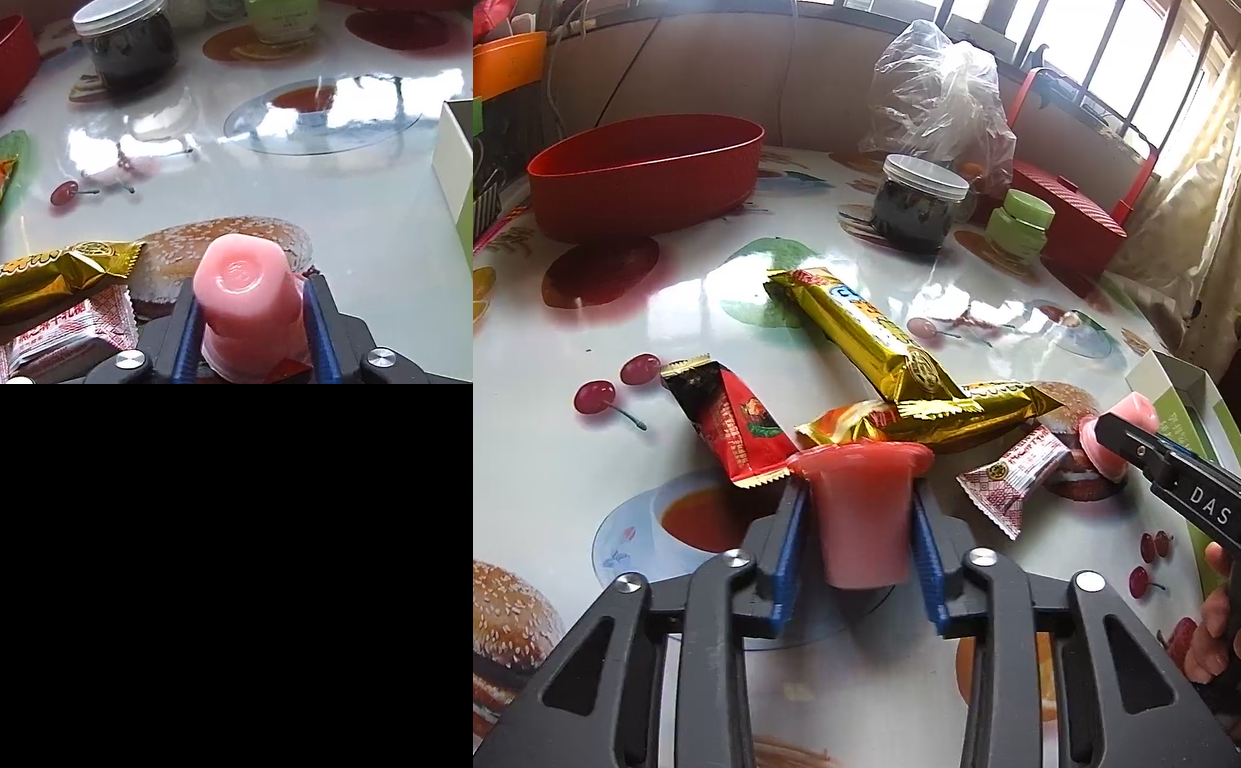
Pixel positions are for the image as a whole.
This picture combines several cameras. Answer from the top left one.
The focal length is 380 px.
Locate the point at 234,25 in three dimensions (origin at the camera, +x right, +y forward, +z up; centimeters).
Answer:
(-0.2, 29.9, 14.3)

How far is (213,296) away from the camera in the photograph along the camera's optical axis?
0.10 meters

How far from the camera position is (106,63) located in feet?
0.84

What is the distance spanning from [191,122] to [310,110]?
70mm

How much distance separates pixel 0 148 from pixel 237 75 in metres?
0.20

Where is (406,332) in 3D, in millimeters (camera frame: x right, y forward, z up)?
(59, 116, -50)

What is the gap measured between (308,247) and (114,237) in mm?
91

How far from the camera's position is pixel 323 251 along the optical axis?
0.476 ft

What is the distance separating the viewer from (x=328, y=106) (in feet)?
0.66

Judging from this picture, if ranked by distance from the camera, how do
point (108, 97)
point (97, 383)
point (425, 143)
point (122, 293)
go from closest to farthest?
point (97, 383), point (122, 293), point (425, 143), point (108, 97)

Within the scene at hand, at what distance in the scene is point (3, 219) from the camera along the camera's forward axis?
0.654ft

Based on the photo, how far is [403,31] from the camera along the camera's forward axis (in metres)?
0.25

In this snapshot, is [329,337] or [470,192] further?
[470,192]

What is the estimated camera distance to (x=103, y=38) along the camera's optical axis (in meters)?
0.24

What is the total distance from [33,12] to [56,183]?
1.340 feet

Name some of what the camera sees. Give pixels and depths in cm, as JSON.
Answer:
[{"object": "glossy printed table", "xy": [374, 190], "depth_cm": 15.9}, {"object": "dark jar", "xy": [127, 44], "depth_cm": 24.5}]

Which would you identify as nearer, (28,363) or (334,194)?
(28,363)

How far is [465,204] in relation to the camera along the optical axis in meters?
0.12
